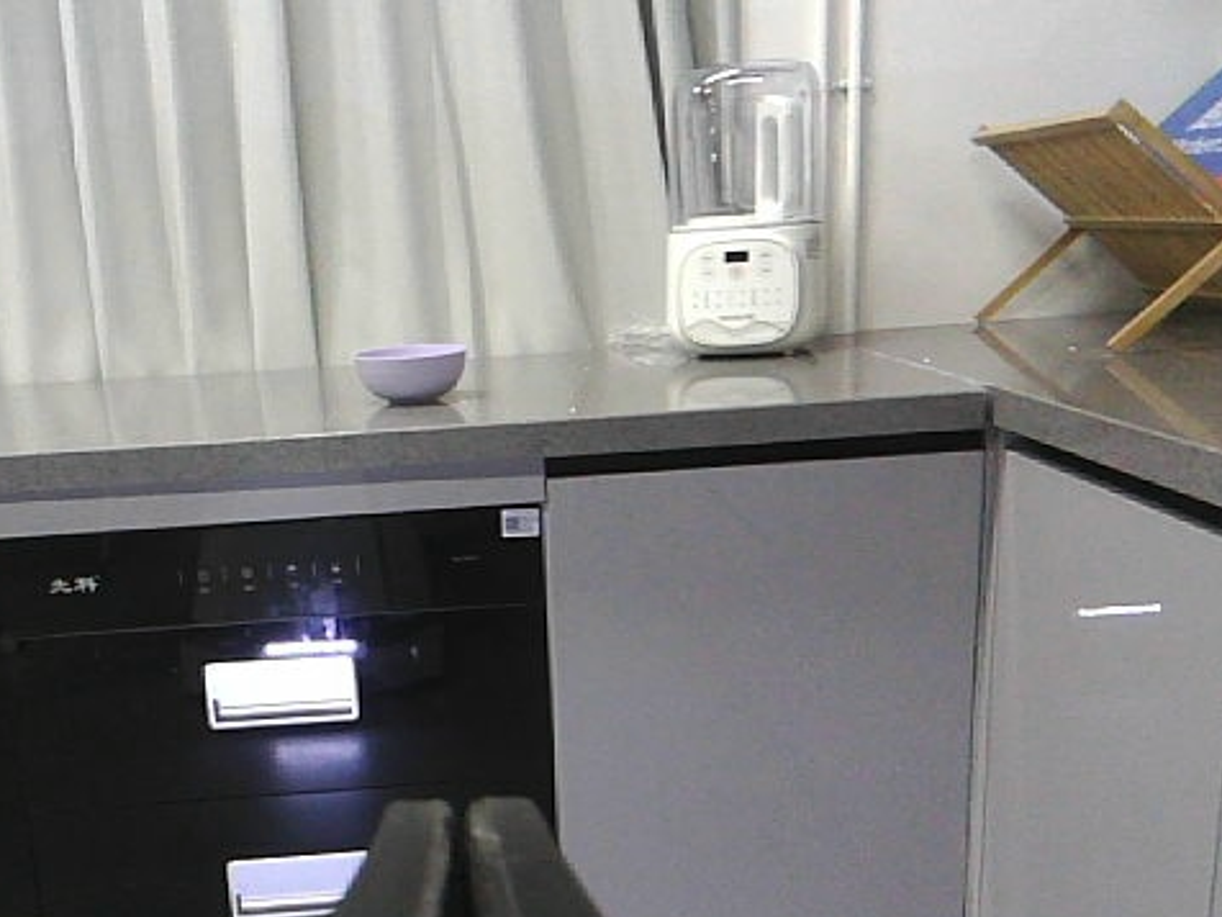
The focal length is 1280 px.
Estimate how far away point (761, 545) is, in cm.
135.1
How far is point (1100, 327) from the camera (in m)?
1.702
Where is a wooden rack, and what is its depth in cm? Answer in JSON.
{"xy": [1123, 186], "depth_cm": 153.9}
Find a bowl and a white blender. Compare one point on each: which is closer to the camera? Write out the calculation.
Bowl: at (417, 371), depth ~ 142.1 cm
White blender: at (748, 199), depth ~ 171.5 cm
Comparison: 142.1 < 171.5
Closer to the camera: bowl
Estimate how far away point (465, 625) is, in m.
1.378
